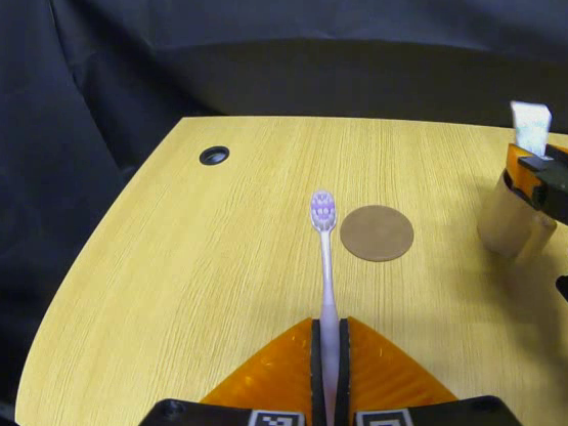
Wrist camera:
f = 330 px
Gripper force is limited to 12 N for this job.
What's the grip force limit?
12 N
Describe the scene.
A gripper with orange fingers holds a pale purple toothbrush above a light wood-grain table. A round brown disc lies on the table, and a tan cup-like object stands at the right beside another orange and black gripper. Dark fabric hangs behind the table.
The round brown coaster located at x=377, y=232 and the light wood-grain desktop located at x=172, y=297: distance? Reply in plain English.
The straight-line distance between the round brown coaster located at x=377, y=232 and the light wood-grain desktop located at x=172, y=297 is 26.3 cm.
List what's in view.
Toothbrush, brown disc, tan cup-like object, table, grippers, dark fabric
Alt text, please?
An orange-fingered gripper holds a toothbrush over a light wood-grain table.
